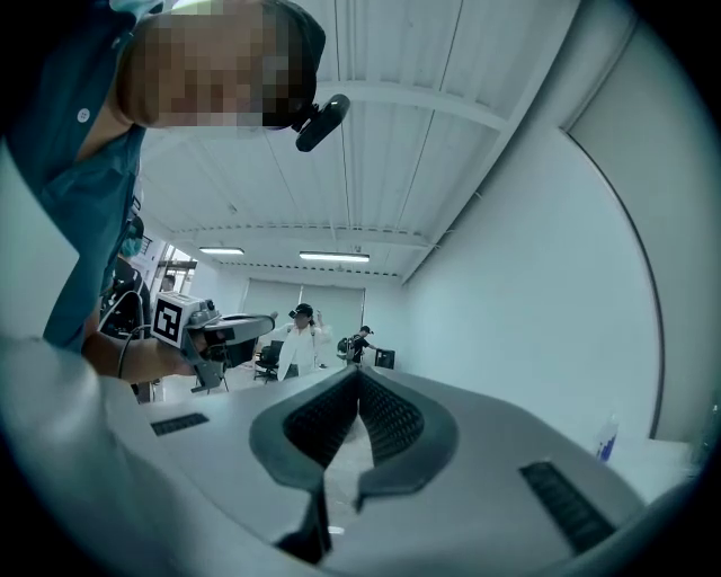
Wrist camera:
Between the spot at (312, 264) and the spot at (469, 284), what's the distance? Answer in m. 3.42 metres.
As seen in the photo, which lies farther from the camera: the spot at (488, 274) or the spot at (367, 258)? The spot at (367, 258).
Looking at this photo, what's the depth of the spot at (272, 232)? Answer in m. 2.55 metres.
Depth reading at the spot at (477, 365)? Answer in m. 1.32 metres.
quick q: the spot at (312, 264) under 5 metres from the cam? Yes.
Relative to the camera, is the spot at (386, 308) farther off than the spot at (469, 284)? Yes.
